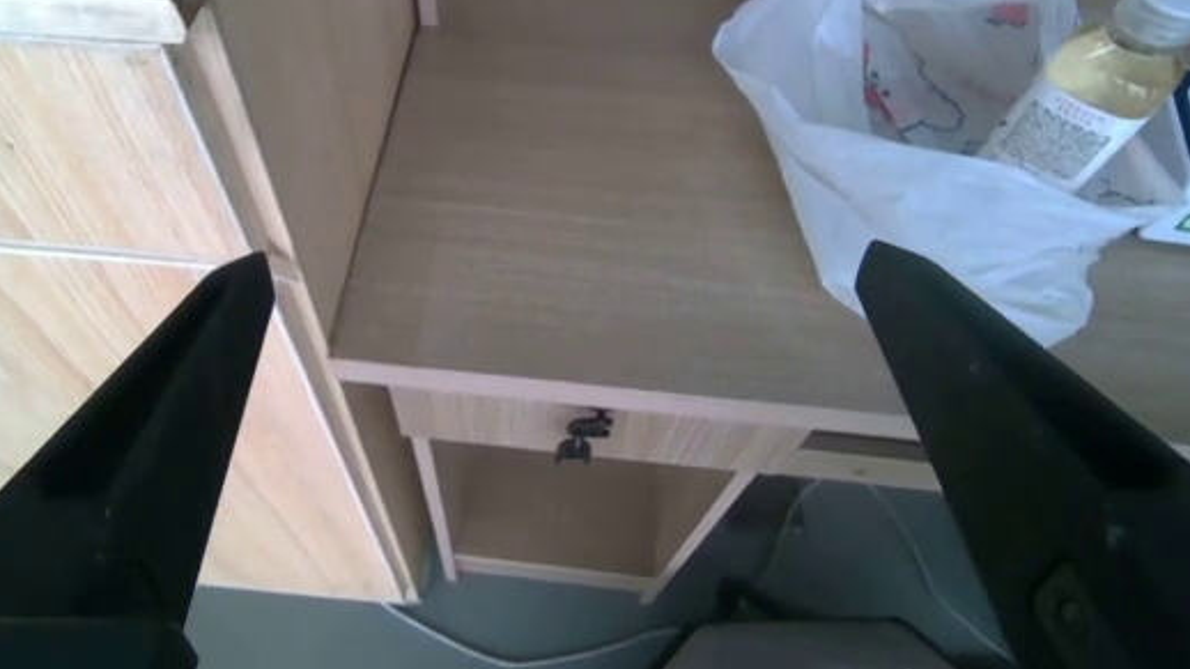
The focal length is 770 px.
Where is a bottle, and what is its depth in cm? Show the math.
Position in the image: (1113, 74)
Opposite edges: (1064, 44), (1145, 119)
Size in the image = sqrt((1145 - 1064)^2 + (119 - 44)^2) = 110 px
True size: about 5.7 cm
Distance from the camera = focal length * true size / size in the image = 770 * 5.7 / 110 = 39.9 cm
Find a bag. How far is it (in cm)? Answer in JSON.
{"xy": [883, 51], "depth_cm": 60.4}
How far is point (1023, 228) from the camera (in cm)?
42.0
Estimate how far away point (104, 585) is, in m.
0.078
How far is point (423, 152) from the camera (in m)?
0.555
